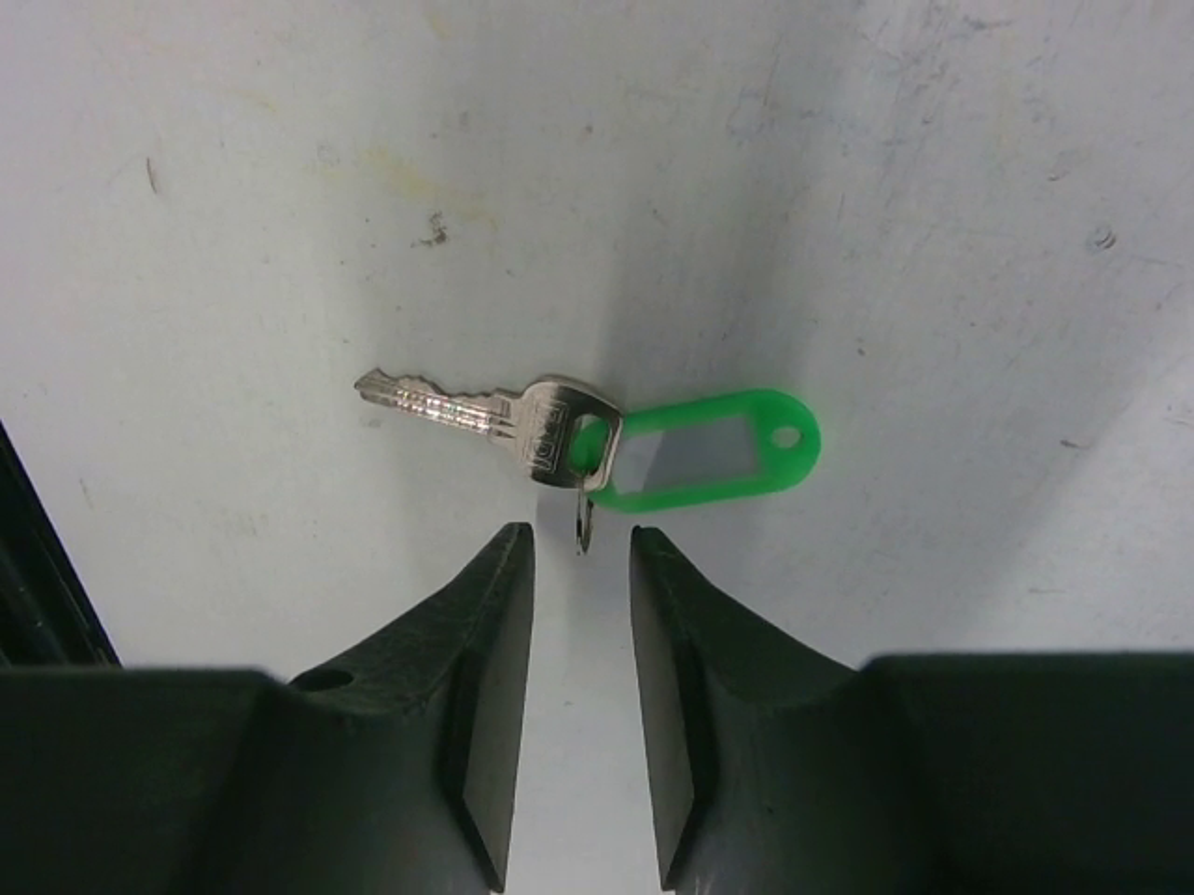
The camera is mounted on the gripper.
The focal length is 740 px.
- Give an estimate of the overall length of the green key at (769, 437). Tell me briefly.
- Around 0.040 m long.
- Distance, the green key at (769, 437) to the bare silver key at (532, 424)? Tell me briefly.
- Around 0.045 m, point to point.
